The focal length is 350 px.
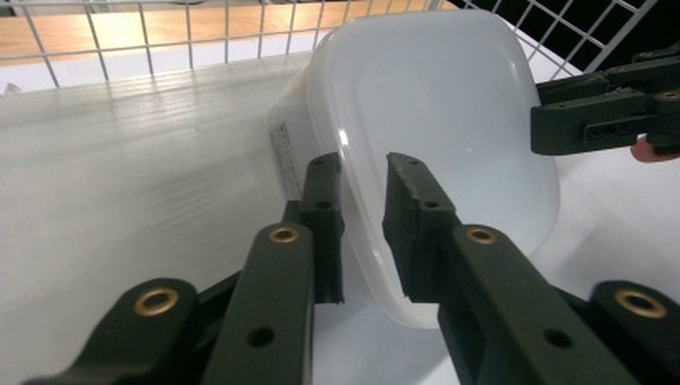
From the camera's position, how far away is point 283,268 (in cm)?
6.4

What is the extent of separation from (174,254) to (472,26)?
0.555ft

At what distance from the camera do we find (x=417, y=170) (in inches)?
3.91

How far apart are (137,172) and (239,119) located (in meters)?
0.07

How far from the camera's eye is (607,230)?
0.26 metres

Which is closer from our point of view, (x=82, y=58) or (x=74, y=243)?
(x=74, y=243)

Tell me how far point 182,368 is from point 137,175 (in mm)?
145

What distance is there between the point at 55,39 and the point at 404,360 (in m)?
0.30

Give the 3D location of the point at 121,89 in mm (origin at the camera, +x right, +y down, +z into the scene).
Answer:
(-131, -62, 206)

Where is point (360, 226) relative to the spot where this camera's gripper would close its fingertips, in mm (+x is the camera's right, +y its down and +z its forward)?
(-3, 10, 9)

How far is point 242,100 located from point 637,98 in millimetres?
206

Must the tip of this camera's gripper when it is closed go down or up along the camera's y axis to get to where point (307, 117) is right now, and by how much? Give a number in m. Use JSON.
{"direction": "up", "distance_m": 0.031}

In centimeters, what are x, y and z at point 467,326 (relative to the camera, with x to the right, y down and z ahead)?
(2.5, 2.6, 6.7)

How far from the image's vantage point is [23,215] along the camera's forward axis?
0.477 ft

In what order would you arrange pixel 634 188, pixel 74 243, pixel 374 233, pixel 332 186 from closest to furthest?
1. pixel 332 186
2. pixel 374 233
3. pixel 74 243
4. pixel 634 188

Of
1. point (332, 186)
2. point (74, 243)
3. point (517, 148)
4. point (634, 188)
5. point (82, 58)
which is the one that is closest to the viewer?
point (332, 186)

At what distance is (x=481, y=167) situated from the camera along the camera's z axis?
0.16 m

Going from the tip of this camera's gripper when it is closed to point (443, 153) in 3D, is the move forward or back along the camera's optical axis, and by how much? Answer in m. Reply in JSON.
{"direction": "forward", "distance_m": 0.040}

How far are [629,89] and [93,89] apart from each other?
27.6 cm

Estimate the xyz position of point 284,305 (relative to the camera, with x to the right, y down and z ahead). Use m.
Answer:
(-0.009, 0.018, 0.055)

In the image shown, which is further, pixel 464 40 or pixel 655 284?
pixel 655 284

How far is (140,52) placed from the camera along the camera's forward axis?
0.24 metres

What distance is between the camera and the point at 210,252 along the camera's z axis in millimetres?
155

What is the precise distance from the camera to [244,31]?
0.33 metres

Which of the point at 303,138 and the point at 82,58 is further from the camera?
the point at 82,58

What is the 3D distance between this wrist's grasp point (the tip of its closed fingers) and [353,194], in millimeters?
8

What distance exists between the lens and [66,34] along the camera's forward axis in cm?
24.3
